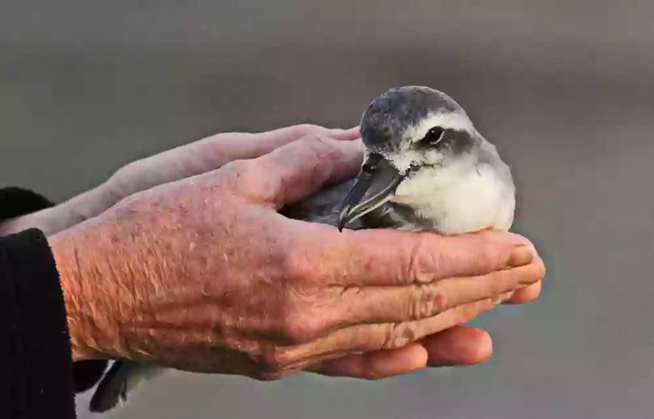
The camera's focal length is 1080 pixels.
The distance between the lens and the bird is forty-two centimetres.
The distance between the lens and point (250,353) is forty-four centimetres.
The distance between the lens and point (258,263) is forty-two centimetres.
